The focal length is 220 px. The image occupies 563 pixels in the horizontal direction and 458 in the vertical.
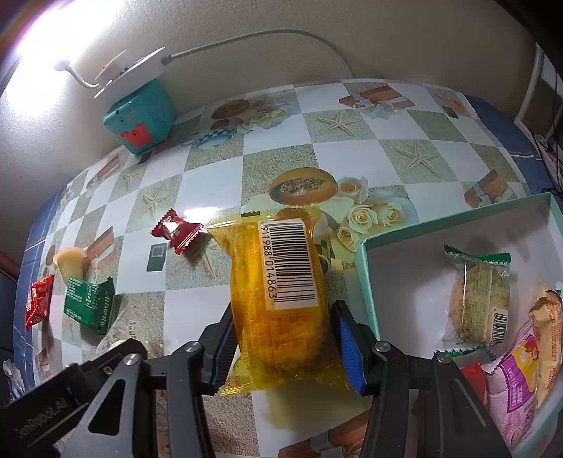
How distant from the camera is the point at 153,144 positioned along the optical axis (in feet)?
0.78

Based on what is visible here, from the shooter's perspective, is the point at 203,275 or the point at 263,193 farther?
the point at 263,193

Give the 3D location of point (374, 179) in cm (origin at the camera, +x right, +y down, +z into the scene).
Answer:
(7.3, -5.6, 16.0)

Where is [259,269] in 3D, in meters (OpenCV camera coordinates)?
(-0.012, 0.010, 0.102)

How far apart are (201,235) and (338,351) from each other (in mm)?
128

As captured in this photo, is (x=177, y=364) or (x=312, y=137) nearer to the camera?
(x=177, y=364)

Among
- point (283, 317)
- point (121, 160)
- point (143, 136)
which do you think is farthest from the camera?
point (121, 160)

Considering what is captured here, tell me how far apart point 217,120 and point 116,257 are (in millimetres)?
201

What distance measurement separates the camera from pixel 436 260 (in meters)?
0.12

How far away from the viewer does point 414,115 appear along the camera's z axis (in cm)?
19.1

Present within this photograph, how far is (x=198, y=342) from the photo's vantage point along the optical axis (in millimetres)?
77

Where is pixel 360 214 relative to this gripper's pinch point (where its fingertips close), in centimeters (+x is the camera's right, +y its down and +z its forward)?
(5.3, -6.1, 2.0)

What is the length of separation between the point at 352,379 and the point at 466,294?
0.284 feet

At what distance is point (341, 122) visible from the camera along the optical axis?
19.6 cm

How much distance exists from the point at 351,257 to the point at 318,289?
48 millimetres

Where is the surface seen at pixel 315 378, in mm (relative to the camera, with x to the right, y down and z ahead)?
(16, 68, 98)

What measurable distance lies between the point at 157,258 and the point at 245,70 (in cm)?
26.8

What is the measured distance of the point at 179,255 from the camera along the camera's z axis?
15.8cm

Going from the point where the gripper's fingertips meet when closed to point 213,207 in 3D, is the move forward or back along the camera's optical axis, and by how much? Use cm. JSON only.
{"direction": "forward", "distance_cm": 4.2}

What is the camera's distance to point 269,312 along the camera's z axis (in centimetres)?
9.4

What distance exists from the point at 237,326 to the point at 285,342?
0.079 feet

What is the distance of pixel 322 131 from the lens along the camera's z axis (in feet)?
0.63

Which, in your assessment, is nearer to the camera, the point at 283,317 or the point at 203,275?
the point at 283,317

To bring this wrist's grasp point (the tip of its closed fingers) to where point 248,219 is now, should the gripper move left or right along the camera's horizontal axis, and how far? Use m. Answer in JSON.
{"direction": "left", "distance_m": 0.022}

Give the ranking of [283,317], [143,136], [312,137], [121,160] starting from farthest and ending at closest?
[121,160], [143,136], [312,137], [283,317]

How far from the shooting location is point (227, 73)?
22.2 centimetres

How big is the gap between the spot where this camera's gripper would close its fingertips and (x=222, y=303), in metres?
0.04
